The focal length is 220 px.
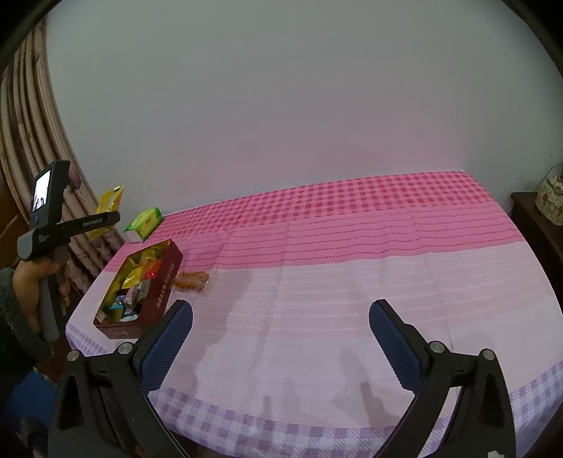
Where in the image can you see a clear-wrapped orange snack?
(192, 280)

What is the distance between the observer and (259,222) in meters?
0.500

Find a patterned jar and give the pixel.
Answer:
(551,201)

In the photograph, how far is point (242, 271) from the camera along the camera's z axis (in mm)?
387

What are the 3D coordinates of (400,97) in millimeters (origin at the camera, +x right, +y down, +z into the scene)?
(280, -334, 374)

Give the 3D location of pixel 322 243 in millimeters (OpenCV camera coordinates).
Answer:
(73, 6, 382)

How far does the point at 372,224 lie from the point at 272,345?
273 millimetres

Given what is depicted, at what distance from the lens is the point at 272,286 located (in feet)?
1.108

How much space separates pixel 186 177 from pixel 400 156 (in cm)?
64.5

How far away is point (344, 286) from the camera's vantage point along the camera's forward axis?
0.971ft

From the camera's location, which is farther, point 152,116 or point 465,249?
point 152,116

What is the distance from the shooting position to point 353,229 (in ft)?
1.265

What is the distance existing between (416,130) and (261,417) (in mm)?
629

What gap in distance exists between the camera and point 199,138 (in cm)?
55.4

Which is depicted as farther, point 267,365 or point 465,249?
point 465,249

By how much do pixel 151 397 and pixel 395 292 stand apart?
1.274ft

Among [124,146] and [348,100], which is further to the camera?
[124,146]

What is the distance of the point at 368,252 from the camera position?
0.331 meters

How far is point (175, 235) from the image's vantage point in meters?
0.595
